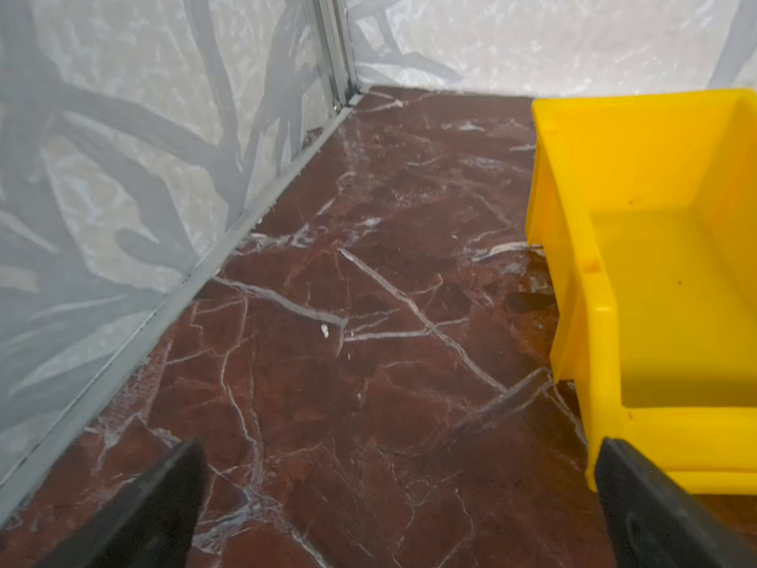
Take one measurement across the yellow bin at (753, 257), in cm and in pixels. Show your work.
True size: about 19.0 cm
Opposite edges: (753, 92), (753, 494)
Size in the image = 494 - 92 = 402 px
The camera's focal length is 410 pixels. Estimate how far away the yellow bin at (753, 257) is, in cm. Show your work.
Depth = focal length * true size / size in the image = 410 * 19.0 / 402 = 19.4 cm
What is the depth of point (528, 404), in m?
0.198
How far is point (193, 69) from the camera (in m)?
0.328
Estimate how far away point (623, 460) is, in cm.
8.5
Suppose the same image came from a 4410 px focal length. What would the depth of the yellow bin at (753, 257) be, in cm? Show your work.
Depth = focal length * true size / size in the image = 4410 * 19.0 / 402 = 208.4 cm
